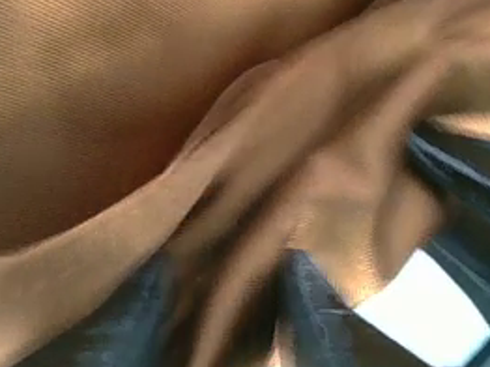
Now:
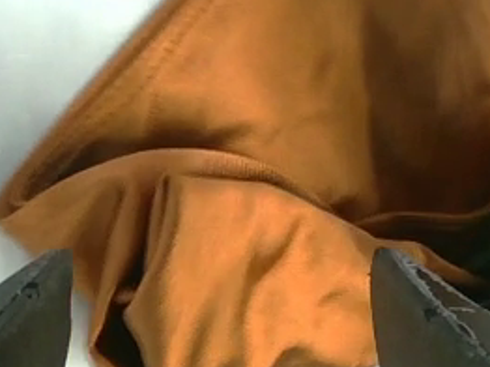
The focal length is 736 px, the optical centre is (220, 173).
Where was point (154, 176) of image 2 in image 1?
moved
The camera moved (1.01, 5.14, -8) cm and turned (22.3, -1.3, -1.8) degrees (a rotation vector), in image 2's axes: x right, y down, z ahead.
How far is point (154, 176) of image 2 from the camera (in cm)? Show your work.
Same point in image 1: it moved, so can't triangulate
Estimated depth ≈ 20.5 cm
